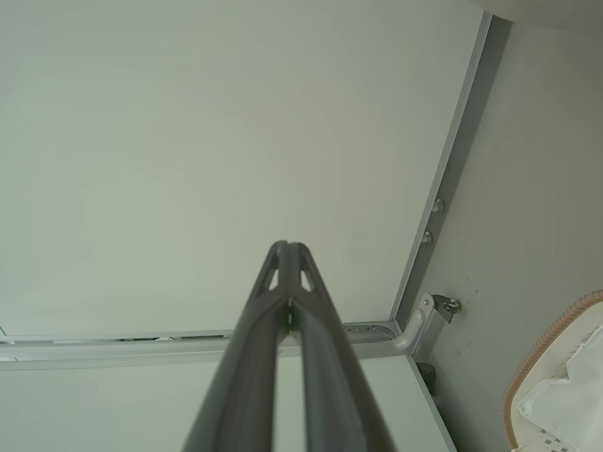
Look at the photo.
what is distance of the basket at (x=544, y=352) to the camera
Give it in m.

about 0.393 m

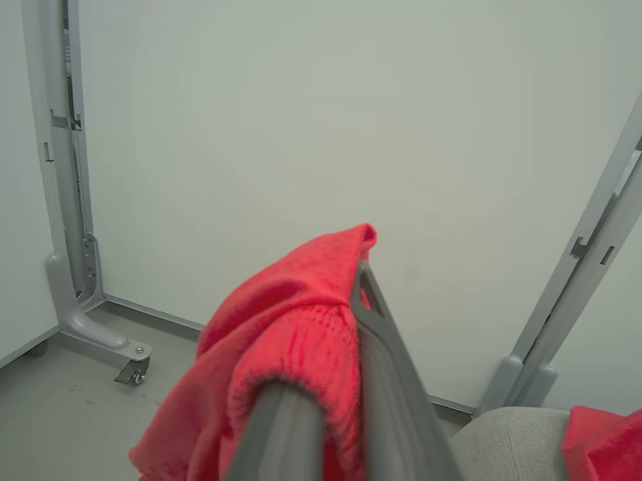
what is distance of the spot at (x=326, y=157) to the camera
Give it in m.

about 0.585 m

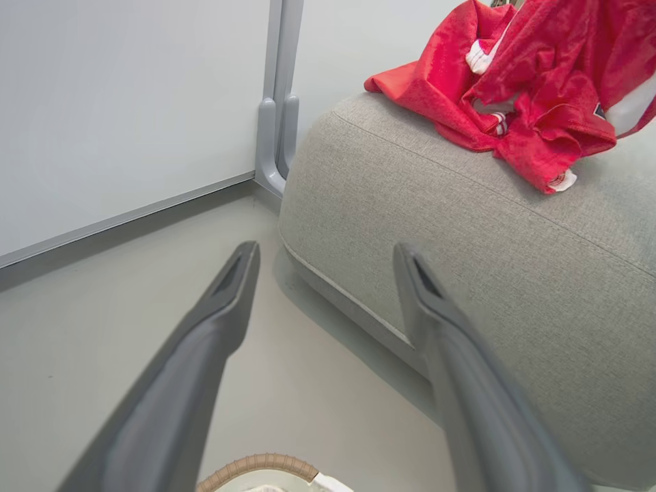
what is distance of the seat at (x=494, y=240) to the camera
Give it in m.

about 0.325 m

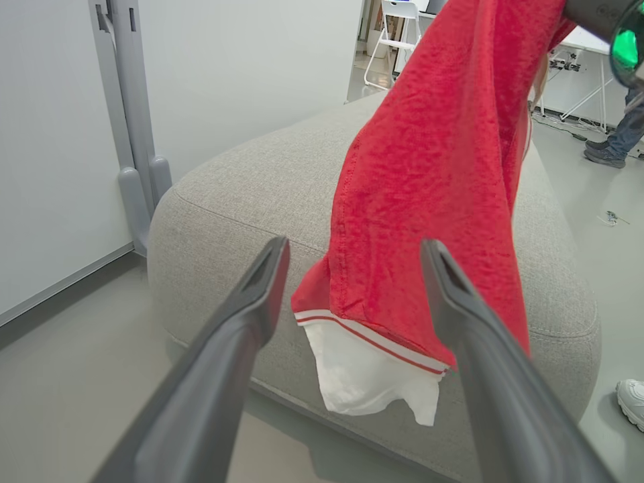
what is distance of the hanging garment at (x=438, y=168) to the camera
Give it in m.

about 0.198 m

